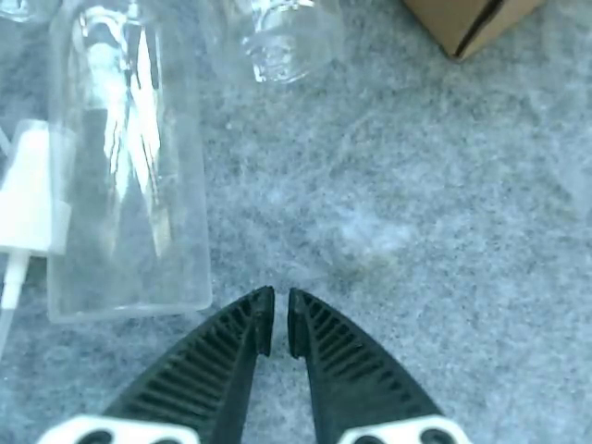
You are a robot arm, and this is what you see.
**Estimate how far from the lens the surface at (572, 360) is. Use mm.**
131 millimetres.

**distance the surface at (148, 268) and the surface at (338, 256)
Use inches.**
2.5 inches.

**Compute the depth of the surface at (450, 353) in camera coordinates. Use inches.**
5.2 inches.

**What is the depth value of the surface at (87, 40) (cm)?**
15.0 centimetres.

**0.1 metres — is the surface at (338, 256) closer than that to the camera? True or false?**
False.

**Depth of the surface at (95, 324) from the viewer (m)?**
0.134 metres.

